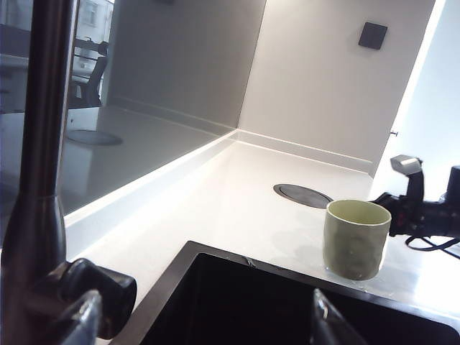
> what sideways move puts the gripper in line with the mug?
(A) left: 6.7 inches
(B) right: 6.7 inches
B
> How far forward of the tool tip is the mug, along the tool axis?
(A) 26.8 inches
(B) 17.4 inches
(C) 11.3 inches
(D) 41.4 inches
C
